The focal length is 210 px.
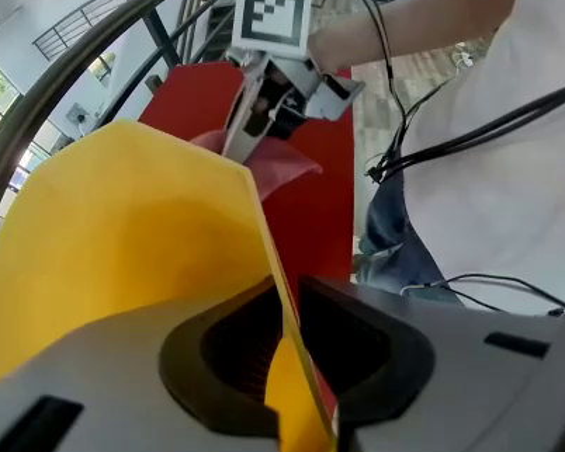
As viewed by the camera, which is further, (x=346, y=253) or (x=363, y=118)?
(x=363, y=118)

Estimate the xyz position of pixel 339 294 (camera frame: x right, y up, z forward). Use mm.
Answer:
(22, -27, 84)

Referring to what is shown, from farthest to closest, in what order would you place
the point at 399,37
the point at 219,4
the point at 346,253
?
the point at 219,4 → the point at 346,253 → the point at 399,37

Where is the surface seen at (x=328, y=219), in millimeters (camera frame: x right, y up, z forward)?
(81, 10, 373)

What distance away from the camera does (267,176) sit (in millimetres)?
235

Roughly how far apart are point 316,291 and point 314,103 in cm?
19.1

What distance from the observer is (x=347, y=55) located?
17.2 cm

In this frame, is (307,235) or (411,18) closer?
(411,18)

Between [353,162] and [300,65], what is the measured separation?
11.07 inches

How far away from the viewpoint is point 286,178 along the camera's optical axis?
0.244 m

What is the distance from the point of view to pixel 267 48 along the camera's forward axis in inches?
5.24

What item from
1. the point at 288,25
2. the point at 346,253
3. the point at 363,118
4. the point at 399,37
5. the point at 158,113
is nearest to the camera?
the point at 288,25

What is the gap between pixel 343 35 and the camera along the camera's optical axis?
0.158m

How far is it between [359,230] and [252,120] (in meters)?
1.087

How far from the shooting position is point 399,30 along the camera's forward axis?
14.6 cm

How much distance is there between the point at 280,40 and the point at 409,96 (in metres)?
1.903

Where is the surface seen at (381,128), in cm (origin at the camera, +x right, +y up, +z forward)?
(72.4, 68.0, 132.8)

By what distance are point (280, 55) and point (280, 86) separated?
32mm

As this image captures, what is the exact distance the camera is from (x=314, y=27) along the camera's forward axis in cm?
178.7

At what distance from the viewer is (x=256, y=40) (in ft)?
0.419

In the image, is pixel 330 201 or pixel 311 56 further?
pixel 330 201

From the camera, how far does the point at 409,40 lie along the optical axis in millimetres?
153

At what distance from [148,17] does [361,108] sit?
1.482 m
